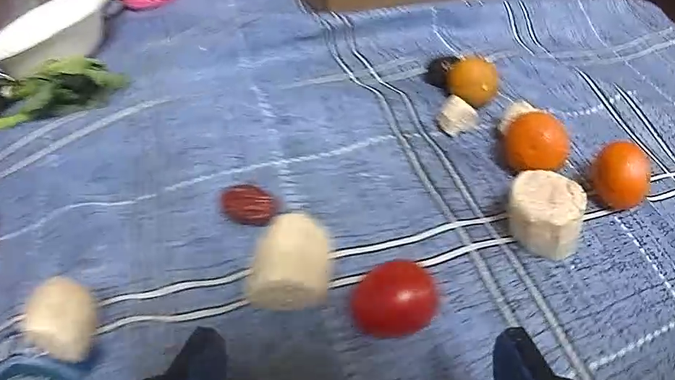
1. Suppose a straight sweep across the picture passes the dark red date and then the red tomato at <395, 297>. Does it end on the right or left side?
right
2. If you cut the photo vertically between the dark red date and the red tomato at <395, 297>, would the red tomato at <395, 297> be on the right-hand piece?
yes
